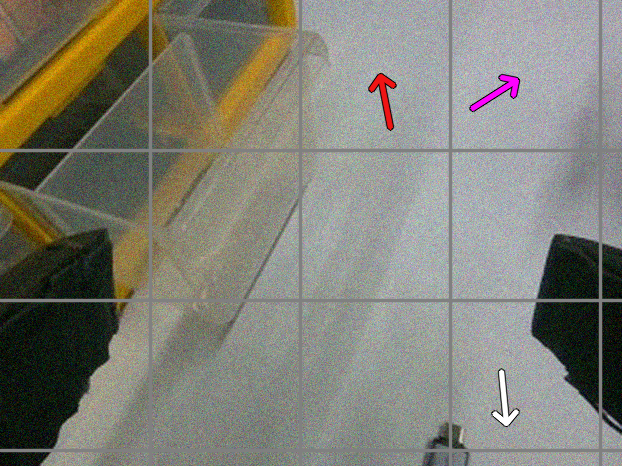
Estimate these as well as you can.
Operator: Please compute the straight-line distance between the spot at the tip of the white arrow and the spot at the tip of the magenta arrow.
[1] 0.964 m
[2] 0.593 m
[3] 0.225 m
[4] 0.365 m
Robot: 3
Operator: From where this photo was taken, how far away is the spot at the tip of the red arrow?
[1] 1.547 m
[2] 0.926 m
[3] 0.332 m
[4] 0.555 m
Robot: 3
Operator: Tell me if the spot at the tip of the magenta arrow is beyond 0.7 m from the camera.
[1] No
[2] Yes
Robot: 1
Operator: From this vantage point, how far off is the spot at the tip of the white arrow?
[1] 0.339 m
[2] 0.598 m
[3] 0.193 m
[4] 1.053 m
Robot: 3
